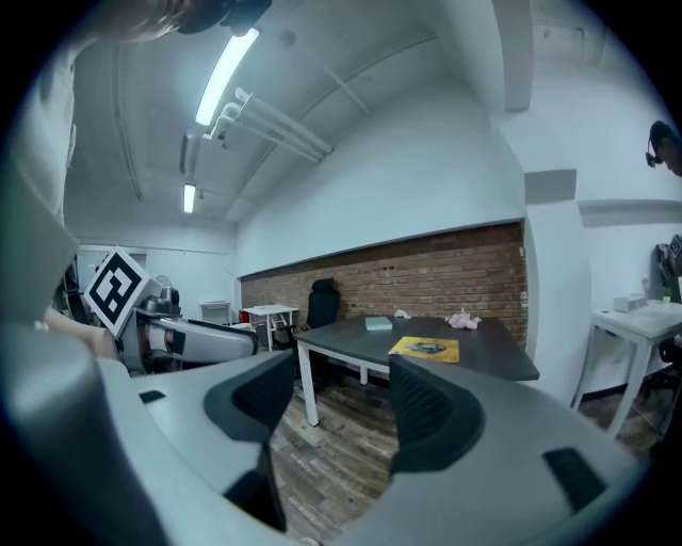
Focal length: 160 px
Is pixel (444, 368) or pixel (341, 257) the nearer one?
Pixel (444, 368)
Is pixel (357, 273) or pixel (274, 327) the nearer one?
Pixel (357, 273)
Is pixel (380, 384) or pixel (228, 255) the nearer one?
Pixel (380, 384)
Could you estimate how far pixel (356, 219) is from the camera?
1.53 m
